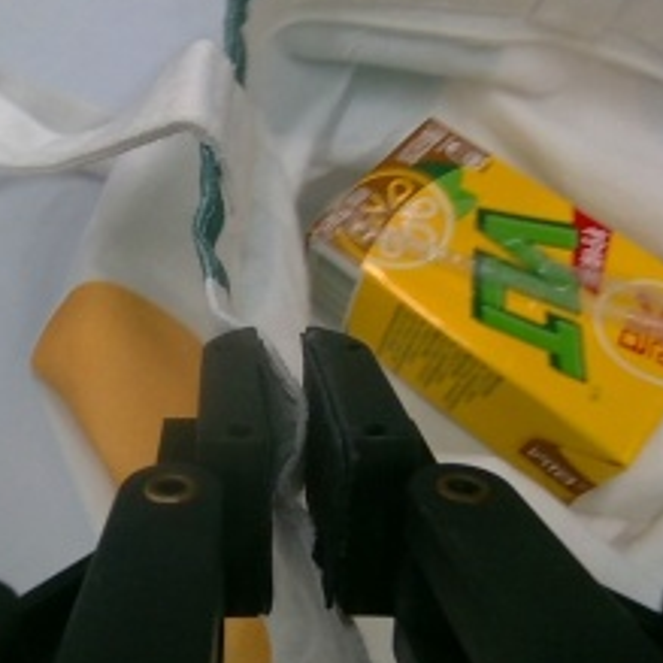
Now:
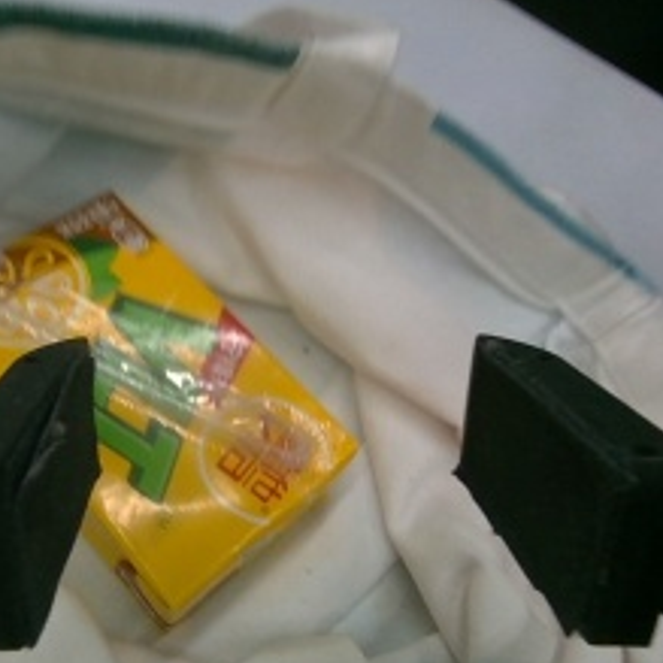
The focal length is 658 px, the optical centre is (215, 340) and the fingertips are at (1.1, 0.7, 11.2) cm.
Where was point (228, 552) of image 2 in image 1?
[655, 414]
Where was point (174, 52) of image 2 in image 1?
out of view
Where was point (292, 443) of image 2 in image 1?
out of view
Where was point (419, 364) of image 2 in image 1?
out of view
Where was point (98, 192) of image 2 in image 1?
[421, 121]
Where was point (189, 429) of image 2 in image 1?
[582, 316]
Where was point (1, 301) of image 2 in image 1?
[380, 229]
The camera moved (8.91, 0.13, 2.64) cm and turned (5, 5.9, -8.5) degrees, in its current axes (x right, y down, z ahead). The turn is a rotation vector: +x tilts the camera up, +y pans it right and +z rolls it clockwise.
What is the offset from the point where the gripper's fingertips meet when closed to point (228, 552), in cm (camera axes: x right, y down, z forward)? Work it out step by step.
Same point in image 1: (655, 414)
Lens distortion: small
Corrected for the turn = (655, 414) rotated by (-5, -5.9, 8.5) degrees = (551, 524)
Shift in x = 551 - 228 = 323 px
Pixels from centre = 551 - 215 = 336 px
Depth = (focal length × move right - pixels from centre × move ahead) / shift = (658 × 8.91 - 336 × 2.64) / 323 = (5862.78 - 887.04) / 323 = 4975.74 / 323 = 15.4 cm
Right of the camera = (x - centre x) × depth / focal length = (228 - 215) × 15.4 / 658 = 0.3 cm
Down from the camera = (y - centre y) × depth / focal length = (552 - 340) × 15.4 / 658 = 5.0 cm
Offset = (right, down, depth) - fingertips = (0.3, 5.0, 15.4) - (1.1, 0.7, 11.2) = (-0.8, 4.3, 4.2) cm
Would the fingertips close on that exact spot? no
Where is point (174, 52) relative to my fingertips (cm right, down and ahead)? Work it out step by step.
Same point in image 1: out of view, so can't triangulate
Depth by eye ≈ 16.6 cm
Right of the camera = (x - centre x) × depth / focal length = (174 - 215) × 16.6 / 658 = -1.0 cm
Down from the camera = (y - centre y) × depth / focal length = (52 - 340) × 16.6 / 658 = -7.3 cm
Offset = (right, down, depth) - fingertips = (-1.0, -7.3, 16.6) - (1.1, 0.7, 11.2) = (-2.1, -8.0, 5.4) cm
Would the fingertips close on that exact spot? no
